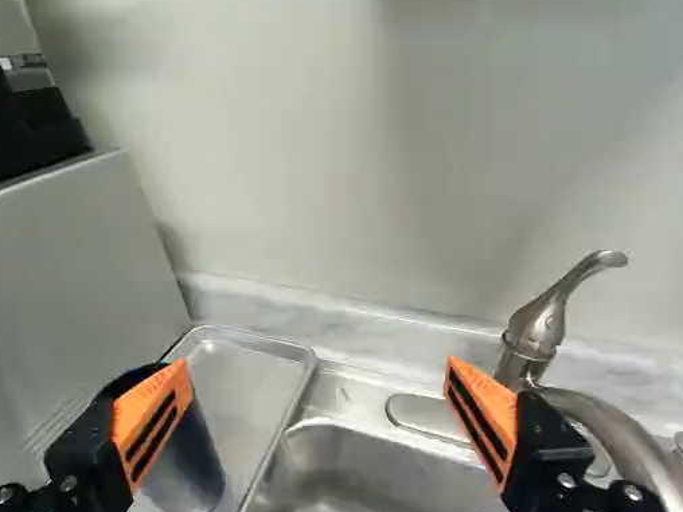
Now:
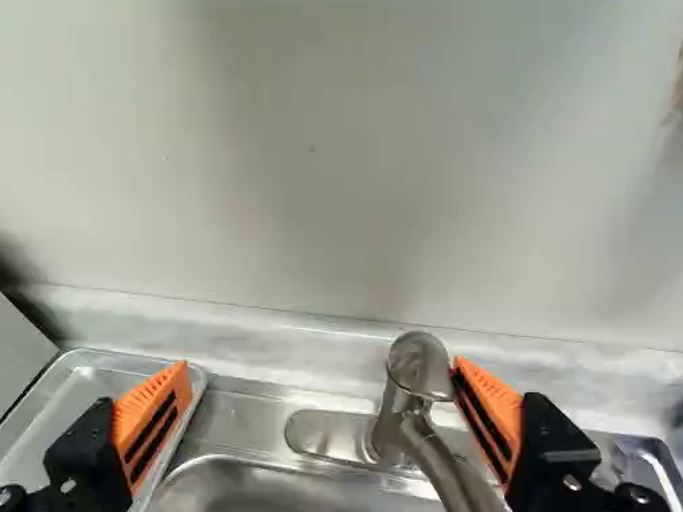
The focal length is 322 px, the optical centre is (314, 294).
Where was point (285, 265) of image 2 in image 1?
[402, 262]
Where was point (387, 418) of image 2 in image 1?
hidden
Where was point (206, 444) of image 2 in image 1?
[316, 411]
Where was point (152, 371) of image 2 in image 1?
[265, 349]
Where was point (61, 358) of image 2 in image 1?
[192, 331]
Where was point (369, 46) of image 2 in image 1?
[509, 95]
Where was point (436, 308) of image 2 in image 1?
hidden
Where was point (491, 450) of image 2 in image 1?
on the gripper
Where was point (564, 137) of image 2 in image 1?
[656, 163]
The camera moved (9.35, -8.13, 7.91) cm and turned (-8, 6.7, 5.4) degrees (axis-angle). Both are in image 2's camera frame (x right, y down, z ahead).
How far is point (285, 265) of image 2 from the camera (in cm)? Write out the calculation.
In image 1: (402, 262)
Lens distortion: small
Corrected for the turn = (402, 262) rotated by (8, -6.7, -5.4) degrees = (359, 211)
Disparity in x = 359 - 285 = 74 px
Pixels from centre = 359 - 314 = 45 px
Depth = (focal length * move right - pixels from centre * move ahead) / disparity = (322 * 9.35 - 45 * 7.91) / 74 = (3010.7 - 355.95) / 74 = 2654.75 / 74 = 35.9 cm
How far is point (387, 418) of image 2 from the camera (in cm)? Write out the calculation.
In image 1: hidden, so can't triangulate
Depth ≈ 30.6 cm
